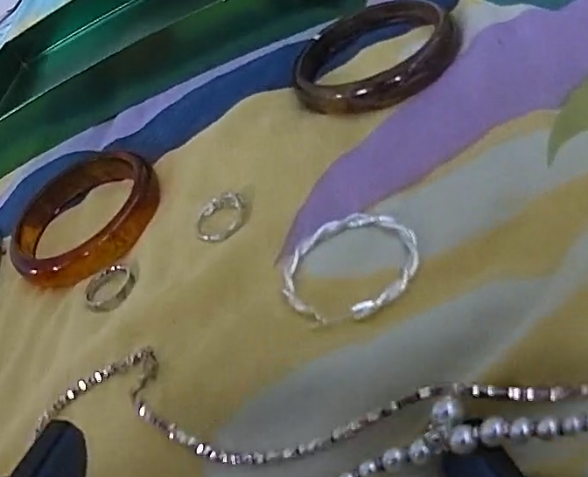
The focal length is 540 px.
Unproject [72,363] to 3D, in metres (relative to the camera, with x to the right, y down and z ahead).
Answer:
(-0.076, 0.042, 0.169)

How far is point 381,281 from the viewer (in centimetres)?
13.9

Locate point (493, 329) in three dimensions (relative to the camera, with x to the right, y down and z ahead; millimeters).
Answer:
(45, 20, 114)

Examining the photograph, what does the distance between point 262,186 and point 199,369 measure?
0.073 meters

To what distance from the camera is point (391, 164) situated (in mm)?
168

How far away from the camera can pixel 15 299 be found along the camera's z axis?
0.213 meters

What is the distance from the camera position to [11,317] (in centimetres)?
20.7

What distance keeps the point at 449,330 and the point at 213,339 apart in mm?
67

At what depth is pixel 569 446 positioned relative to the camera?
90mm

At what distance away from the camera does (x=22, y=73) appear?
1.469 ft

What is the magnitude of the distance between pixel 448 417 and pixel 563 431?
0.024 meters

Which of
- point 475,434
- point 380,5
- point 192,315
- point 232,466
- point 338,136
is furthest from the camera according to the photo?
point 380,5

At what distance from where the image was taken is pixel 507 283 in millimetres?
120

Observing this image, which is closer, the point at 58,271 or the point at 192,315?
the point at 192,315

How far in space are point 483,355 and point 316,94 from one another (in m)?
0.134

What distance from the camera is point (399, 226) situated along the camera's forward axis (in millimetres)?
149

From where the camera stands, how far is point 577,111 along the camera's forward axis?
5.84 inches

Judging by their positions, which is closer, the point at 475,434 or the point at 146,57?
the point at 475,434

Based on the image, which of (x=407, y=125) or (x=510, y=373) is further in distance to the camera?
(x=407, y=125)

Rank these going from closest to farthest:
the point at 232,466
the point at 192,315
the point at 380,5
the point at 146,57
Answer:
1. the point at 232,466
2. the point at 192,315
3. the point at 380,5
4. the point at 146,57

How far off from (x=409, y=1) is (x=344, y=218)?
0.132m

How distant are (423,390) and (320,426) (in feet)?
0.082

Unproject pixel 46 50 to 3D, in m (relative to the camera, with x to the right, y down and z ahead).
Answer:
(-0.234, -0.185, 0.454)
